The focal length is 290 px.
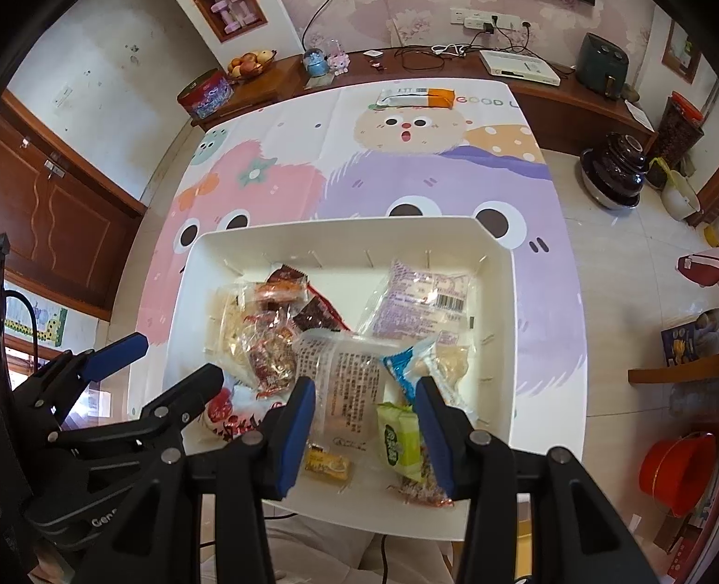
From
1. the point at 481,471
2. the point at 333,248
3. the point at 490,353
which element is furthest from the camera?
the point at 333,248

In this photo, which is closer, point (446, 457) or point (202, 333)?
point (446, 457)

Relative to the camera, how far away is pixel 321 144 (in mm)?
402

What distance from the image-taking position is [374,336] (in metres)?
0.266

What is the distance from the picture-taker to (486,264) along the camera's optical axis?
245 mm

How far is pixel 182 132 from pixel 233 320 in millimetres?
2610

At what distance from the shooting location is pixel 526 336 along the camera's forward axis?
246 mm

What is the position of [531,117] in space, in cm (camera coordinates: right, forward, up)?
(75.2, 90.8, 79.6)

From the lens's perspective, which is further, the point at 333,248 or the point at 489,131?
the point at 489,131

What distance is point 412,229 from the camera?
23.8cm

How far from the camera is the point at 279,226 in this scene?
0.841 ft

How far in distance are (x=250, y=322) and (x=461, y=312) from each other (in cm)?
21.2

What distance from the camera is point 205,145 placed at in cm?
51.6

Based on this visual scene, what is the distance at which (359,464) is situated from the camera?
235mm

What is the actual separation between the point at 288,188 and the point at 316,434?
0.326 metres

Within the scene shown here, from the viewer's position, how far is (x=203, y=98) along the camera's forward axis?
0.871 m

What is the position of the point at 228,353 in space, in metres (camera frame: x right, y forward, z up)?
(-0.142, 0.277, -0.064)

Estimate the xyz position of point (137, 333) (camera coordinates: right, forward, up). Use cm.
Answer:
(-16.3, 15.8, -2.7)

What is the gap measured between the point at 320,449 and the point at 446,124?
0.457 m

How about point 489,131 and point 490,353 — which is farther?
point 489,131

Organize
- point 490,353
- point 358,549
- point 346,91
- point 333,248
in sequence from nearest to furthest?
point 490,353
point 333,248
point 358,549
point 346,91

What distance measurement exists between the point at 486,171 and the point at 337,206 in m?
0.201

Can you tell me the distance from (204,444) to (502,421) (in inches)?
11.98
